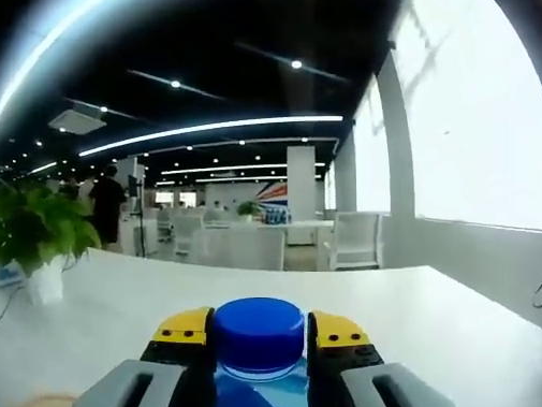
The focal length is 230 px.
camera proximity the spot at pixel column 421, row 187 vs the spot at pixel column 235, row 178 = the spot at pixel column 421, row 187
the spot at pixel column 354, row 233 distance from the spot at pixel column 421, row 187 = 0.73 meters
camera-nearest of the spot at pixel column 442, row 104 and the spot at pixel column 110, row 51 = the spot at pixel column 442, row 104
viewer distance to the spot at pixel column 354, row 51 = 2.24 meters
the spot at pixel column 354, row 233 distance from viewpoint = 1.96 meters
